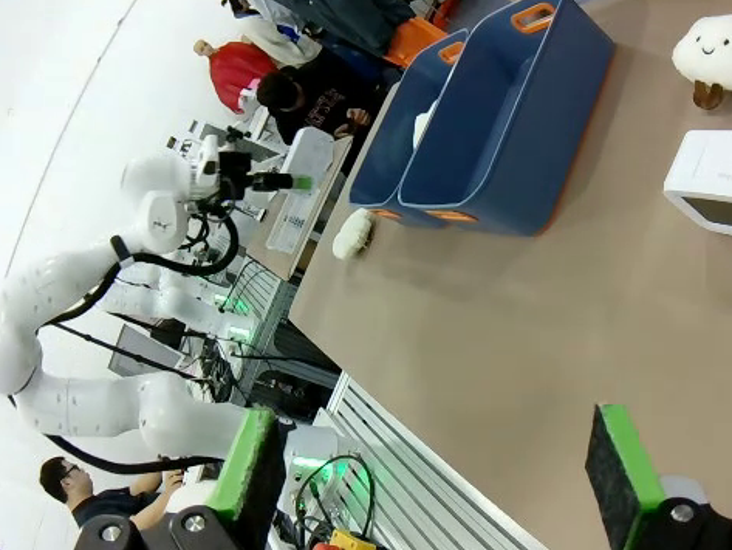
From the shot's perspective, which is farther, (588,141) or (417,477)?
(417,477)

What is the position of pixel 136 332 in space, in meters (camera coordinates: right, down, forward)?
(-1.445, 0.359, 3.324)

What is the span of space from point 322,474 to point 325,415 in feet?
0.552

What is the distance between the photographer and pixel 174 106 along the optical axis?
5.084 meters

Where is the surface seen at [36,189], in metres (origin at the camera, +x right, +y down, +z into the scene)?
(-3.197, -0.797, 4.730)

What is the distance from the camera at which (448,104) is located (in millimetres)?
689

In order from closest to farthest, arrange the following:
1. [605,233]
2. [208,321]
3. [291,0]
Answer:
[605,233] < [291,0] < [208,321]

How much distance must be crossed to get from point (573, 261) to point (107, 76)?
5.361 meters

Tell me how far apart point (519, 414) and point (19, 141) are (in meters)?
5.473

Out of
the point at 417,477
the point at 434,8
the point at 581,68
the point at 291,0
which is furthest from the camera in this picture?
the point at 434,8

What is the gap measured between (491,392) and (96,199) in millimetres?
5319

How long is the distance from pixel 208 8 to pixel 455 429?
542.5 centimetres

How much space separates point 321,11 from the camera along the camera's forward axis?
2.224m

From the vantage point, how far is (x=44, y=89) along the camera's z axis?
4.489 meters

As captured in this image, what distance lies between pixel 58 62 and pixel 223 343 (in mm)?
3664

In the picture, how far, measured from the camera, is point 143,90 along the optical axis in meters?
4.923

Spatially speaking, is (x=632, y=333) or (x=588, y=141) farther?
(x=588, y=141)

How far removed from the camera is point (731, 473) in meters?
0.283

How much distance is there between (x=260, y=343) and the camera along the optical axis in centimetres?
239.2

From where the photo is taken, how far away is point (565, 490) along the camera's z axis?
1.320 feet

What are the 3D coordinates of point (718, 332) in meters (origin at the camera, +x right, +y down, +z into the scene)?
(0.241, 0.041, 0.331)

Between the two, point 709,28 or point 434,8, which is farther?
point 434,8

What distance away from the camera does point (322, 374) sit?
2.496 metres
